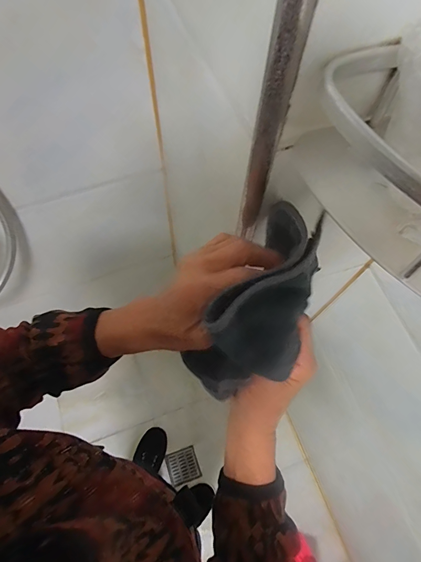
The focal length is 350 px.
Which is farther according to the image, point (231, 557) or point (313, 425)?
point (313, 425)

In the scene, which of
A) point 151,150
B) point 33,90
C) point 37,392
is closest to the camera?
point 37,392

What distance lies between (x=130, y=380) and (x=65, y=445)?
922 millimetres

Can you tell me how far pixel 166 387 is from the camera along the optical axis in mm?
1190

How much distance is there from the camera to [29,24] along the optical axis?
342mm

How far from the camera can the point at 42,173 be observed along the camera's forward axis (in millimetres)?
489

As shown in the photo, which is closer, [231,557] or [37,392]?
[231,557]

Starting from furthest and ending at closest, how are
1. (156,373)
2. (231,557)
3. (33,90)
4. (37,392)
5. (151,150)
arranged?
(156,373) → (151,150) → (33,90) → (37,392) → (231,557)

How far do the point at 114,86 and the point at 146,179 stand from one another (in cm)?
17.2

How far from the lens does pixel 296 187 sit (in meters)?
0.282

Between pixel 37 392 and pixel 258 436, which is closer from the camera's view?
pixel 258 436

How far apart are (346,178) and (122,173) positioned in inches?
16.54

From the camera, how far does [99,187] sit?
555 millimetres

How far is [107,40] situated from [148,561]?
48.4cm

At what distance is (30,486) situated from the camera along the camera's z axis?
0.255 metres

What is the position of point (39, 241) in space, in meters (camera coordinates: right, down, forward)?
(-0.303, -0.070, 0.622)

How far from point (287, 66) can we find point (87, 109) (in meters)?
0.348

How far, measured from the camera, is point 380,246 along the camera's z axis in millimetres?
194

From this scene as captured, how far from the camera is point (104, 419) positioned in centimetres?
115.6

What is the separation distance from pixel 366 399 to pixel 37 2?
854 millimetres

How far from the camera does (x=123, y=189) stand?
583mm

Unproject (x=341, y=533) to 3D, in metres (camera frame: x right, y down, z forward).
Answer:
(0.394, 0.760, 1.058)

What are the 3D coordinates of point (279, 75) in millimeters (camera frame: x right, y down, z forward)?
(34, -101, 173)
